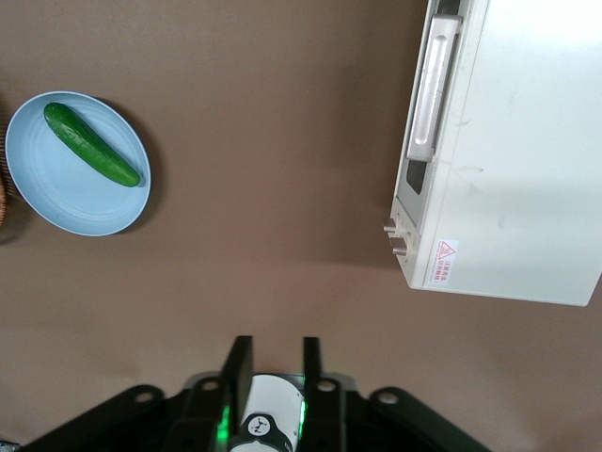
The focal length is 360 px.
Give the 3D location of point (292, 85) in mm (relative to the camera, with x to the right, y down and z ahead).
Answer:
(-19, -206, 528)

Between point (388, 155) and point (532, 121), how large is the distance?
23.9cm

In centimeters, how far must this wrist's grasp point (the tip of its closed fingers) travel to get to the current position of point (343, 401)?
5.8

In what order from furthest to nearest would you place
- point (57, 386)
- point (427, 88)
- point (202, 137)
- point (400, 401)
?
point (57, 386) > point (202, 137) > point (427, 88) > point (400, 401)

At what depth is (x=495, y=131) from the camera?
0.341 m

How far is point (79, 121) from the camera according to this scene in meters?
0.533

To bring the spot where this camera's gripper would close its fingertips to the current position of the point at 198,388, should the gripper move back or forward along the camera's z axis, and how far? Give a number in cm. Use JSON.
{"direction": "back", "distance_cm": 5.0}

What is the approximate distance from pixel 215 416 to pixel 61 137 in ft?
1.905

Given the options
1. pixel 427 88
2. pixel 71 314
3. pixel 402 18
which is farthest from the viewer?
pixel 71 314

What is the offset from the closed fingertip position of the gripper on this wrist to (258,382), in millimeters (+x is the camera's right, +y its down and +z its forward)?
(-81, 248, 541)

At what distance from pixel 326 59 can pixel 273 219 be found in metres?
0.258

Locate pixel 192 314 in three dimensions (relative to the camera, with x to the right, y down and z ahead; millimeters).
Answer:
(-212, 164, 678)

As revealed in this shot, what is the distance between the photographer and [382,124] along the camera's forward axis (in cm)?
54.3

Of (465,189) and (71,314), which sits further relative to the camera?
(71,314)

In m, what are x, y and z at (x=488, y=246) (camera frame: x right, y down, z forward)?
(0.195, 0.021, 0.383)

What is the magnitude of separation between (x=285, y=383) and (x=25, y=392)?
562 mm

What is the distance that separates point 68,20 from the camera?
508mm

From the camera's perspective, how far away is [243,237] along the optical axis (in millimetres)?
618

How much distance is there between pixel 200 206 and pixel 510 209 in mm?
448

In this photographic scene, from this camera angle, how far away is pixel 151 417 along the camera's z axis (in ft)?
0.320

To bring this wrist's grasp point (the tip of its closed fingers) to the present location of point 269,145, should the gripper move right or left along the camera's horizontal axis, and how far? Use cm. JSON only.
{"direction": "left", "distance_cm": 4.6}

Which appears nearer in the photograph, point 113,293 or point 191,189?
point 191,189

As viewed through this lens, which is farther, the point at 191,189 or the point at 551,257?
the point at 191,189

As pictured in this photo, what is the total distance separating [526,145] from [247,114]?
0.371 metres

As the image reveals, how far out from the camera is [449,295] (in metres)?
0.642

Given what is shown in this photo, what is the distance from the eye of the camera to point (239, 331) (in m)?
0.688

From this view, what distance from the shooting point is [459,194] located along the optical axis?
1.195 feet
